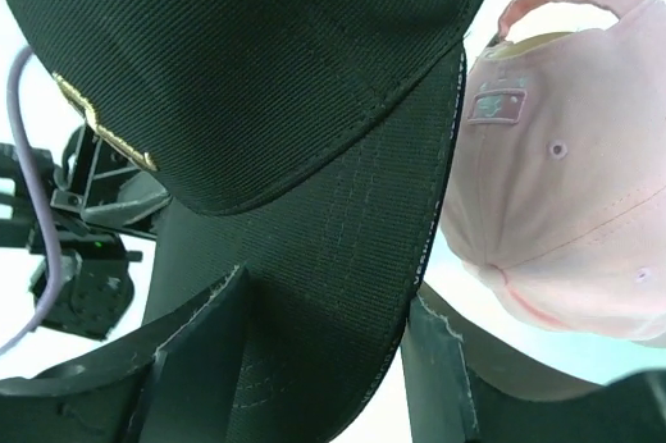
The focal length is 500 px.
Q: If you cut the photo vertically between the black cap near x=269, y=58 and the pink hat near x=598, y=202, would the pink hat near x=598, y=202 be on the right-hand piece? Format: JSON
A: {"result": "yes"}
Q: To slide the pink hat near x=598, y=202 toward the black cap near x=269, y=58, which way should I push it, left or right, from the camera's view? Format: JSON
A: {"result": "left"}
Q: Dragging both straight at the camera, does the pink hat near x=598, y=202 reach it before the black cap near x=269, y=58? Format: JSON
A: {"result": "no"}
